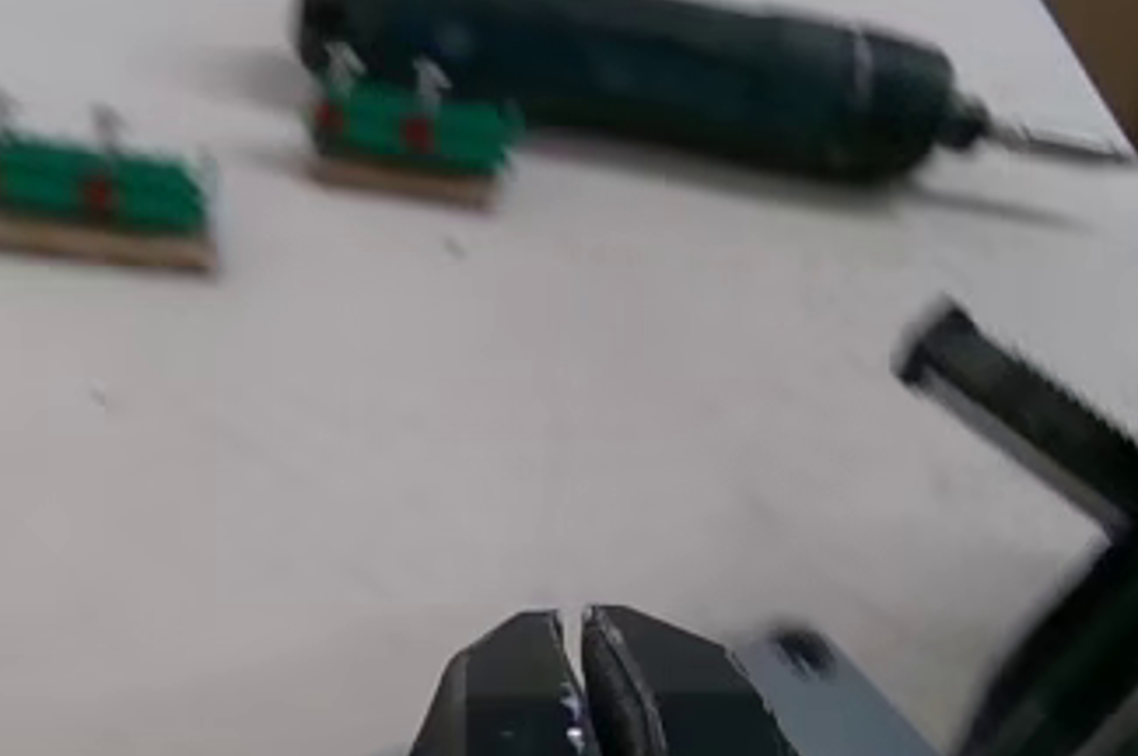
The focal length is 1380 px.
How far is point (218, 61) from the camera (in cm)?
34.3
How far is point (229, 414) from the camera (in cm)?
24.4
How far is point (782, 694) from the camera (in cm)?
15.0
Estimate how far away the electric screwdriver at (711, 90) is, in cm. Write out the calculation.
Real span ~ 3.5 cm
Edges: (699, 153), (728, 9)
Span in the image = sqrt((728 - 699)**2 + (153 - 9)**2) = 147 px
Depth = focal length * real span / span in the image = 1380 * 3.5 / 147 = 32.9 cm
